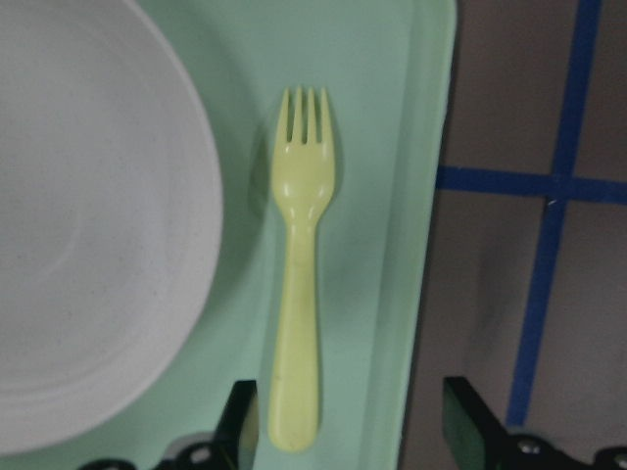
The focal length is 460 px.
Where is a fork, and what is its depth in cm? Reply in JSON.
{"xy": [304, 161], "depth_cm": 18.6}
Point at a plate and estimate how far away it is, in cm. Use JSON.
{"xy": [112, 186], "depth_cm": 18.8}
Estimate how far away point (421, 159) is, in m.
0.19
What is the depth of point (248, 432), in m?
0.13
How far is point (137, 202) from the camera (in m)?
0.19
